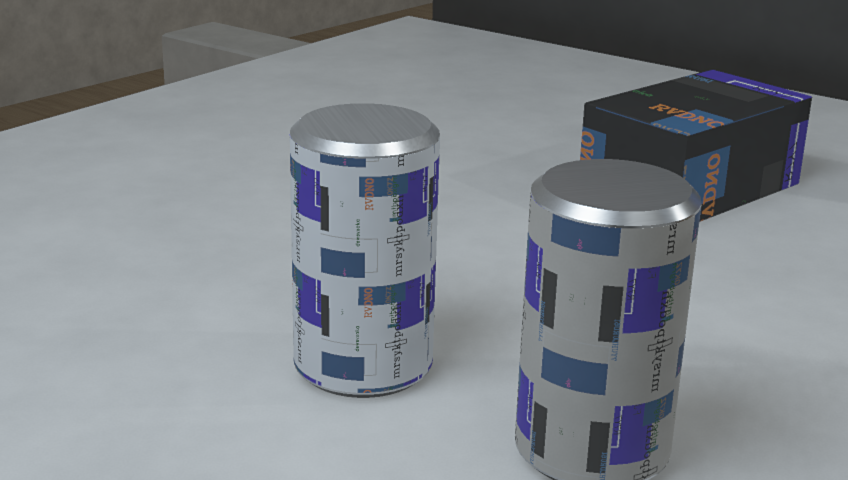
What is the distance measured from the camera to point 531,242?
1.598 feet

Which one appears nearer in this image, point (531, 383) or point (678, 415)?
point (531, 383)

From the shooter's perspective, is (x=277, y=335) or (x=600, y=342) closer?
(x=600, y=342)

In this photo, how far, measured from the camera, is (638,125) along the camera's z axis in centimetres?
76.3

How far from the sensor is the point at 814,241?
75.2 centimetres

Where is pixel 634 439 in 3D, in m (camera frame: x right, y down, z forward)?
(0.083, 0.079, 0.494)

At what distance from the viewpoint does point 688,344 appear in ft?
2.05

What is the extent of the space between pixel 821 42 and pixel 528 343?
2.279 feet

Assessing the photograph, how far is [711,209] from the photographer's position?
779 millimetres

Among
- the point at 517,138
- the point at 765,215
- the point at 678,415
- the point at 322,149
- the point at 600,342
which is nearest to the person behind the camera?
the point at 600,342

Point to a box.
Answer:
(706, 135)

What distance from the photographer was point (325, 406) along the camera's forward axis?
561 mm

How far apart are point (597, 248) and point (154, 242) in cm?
34.4

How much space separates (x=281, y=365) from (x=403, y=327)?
0.07 m

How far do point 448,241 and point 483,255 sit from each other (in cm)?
2.8

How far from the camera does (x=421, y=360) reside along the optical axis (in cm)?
57.3

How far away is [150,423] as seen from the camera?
0.54 m

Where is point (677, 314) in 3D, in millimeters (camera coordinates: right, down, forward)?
(98, 29, 483)
